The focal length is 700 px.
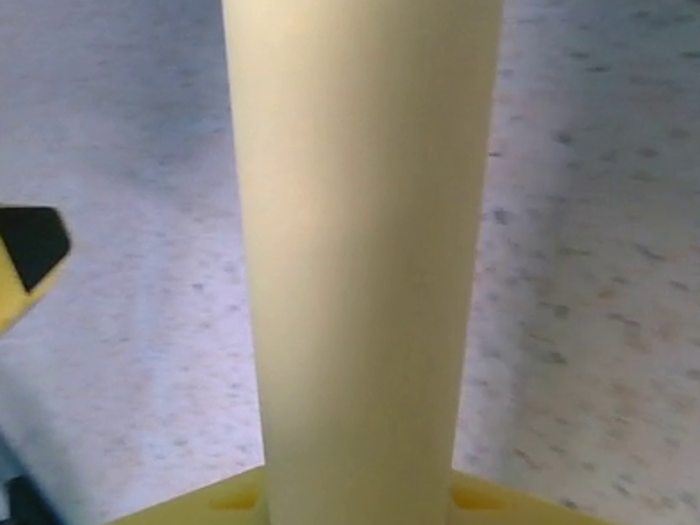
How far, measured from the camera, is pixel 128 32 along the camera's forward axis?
32.5 centimetres

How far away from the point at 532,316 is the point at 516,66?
63mm

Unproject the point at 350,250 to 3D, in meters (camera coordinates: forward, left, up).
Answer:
(0.052, 0.000, 0.001)

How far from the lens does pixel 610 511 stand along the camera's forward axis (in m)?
0.17

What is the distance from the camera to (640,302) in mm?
156

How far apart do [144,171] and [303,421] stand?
287mm

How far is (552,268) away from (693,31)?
62 millimetres

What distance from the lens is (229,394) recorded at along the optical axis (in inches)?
11.23

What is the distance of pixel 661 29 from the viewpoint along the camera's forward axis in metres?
0.15

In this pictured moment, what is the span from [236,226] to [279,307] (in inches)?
8.62

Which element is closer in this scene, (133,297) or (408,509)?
(408,509)

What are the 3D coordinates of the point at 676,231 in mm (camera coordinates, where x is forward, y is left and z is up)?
(149, -70, 7)

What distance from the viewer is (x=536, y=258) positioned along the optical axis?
17.5 centimetres

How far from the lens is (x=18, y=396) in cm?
49.0

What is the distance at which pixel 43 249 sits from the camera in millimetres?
212

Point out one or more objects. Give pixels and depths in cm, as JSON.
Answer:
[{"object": "sheet", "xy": [358, 162], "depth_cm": 4.9}]

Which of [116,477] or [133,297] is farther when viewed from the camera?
[116,477]

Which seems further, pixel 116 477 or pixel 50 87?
pixel 50 87
